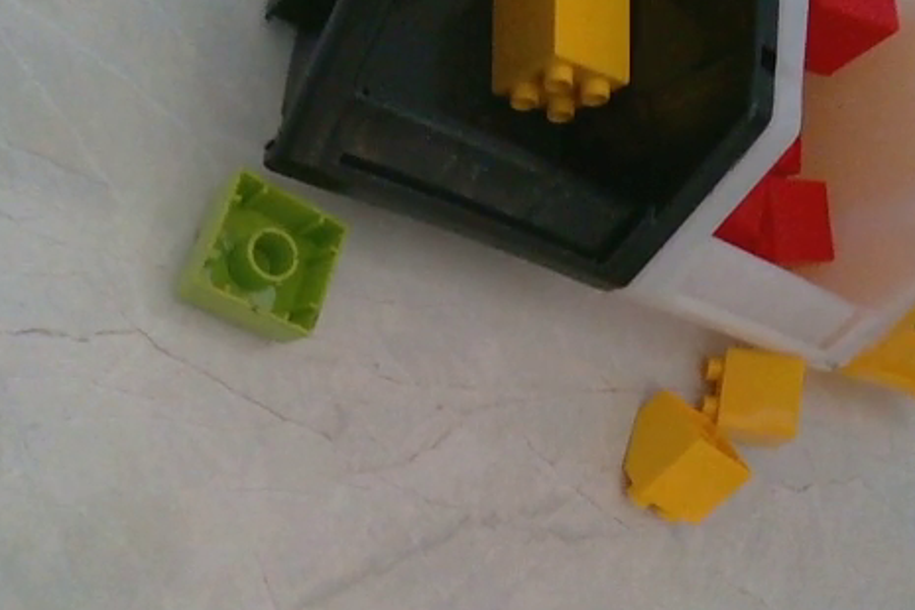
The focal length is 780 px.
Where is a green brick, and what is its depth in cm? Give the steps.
Location: (264, 254)
Endpoints: (202, 231), (326, 285)
Size in the image = √((326 − 202)² + (285 − 231)²) = 135 px
True size ≈ 3.4 cm
Distance = focal length × true size / size in the image = 780 × 3.4 / 135 = 19.6 cm
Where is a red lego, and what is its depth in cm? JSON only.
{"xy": [854, 16], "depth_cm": 27.9}
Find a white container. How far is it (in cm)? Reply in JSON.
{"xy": [894, 121], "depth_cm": 29.6}
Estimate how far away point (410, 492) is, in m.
0.233
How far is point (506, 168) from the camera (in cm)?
20.3
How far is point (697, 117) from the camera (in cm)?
22.1
